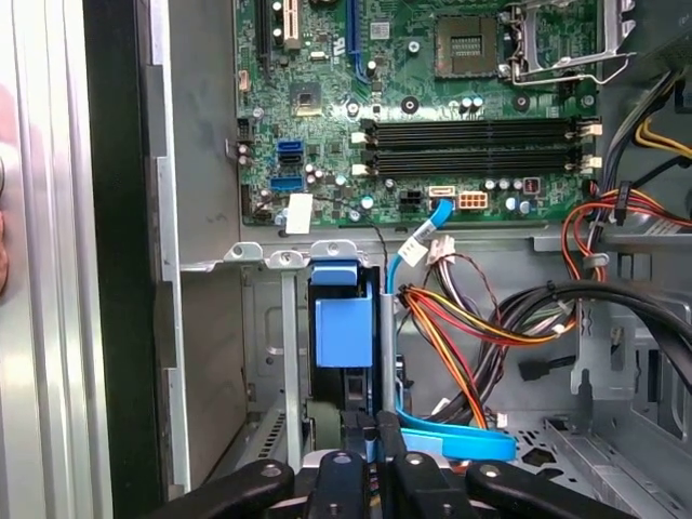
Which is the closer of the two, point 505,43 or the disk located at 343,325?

The disk located at 343,325, I think.

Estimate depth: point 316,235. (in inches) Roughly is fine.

The camera is 12 inches from point 316,235.

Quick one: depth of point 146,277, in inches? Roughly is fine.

Somewhere near 6 inches.

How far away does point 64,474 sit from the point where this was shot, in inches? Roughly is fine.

Close to 14 inches.

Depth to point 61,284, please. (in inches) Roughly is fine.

Approximately 13 inches.

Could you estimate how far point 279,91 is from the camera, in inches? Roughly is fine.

Somewhere near 12 inches.

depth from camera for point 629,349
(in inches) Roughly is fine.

It's roughly 10 inches from the lens.

